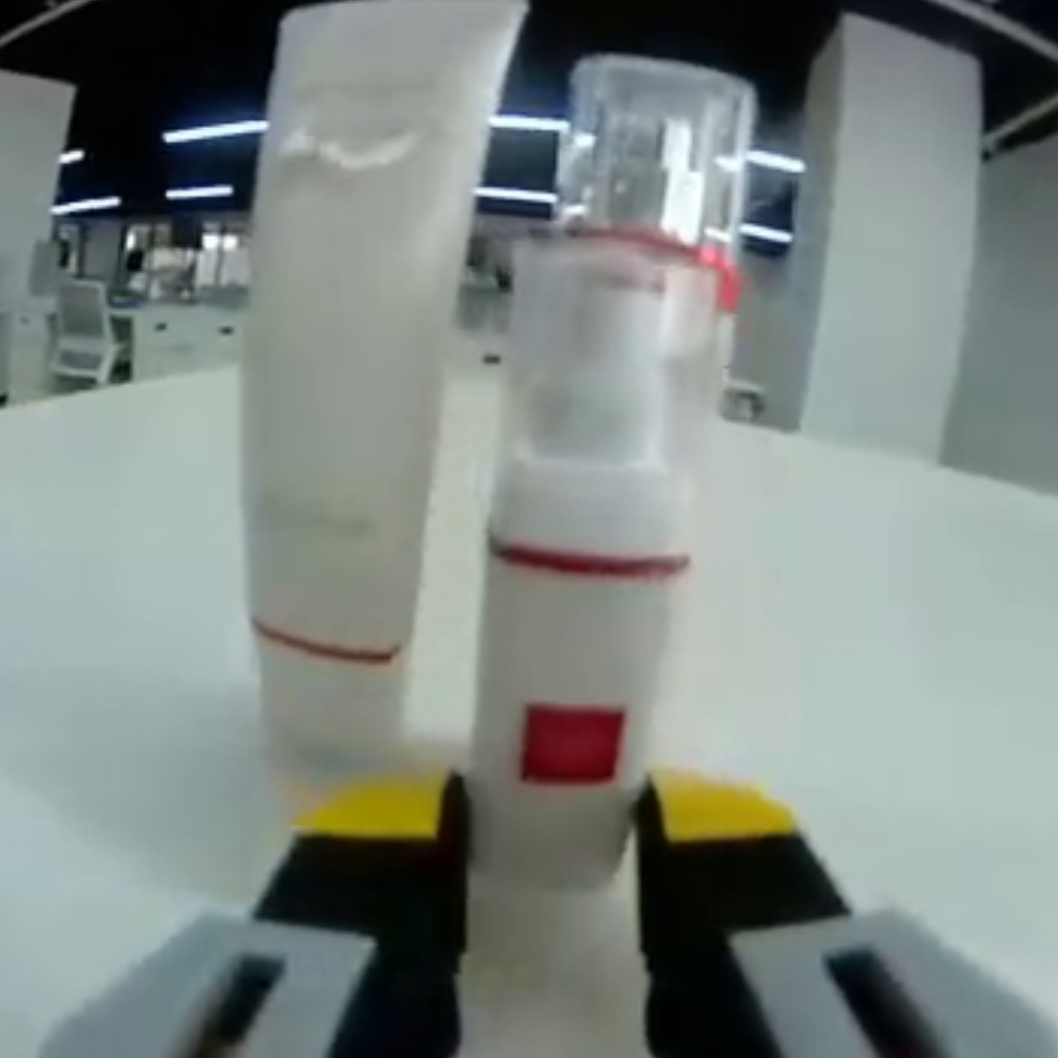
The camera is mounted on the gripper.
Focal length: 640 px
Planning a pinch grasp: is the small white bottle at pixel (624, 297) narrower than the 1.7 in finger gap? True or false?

true

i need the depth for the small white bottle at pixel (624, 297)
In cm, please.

8.4

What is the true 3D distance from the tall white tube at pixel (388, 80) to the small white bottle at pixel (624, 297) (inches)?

3.1

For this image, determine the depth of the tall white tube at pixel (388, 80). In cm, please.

11.0

